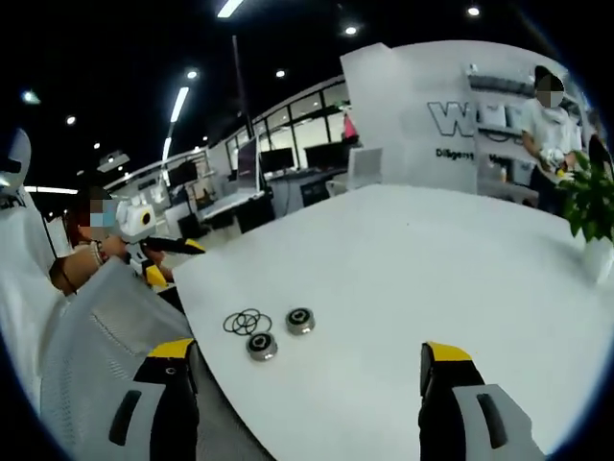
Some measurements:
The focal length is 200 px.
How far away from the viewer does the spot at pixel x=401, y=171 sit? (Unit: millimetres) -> 2290
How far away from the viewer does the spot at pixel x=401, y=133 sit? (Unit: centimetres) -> 207.2
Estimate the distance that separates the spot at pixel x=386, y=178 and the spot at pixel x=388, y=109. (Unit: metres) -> 0.941
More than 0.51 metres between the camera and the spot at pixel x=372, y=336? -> No
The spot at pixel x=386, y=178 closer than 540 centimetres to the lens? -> Yes
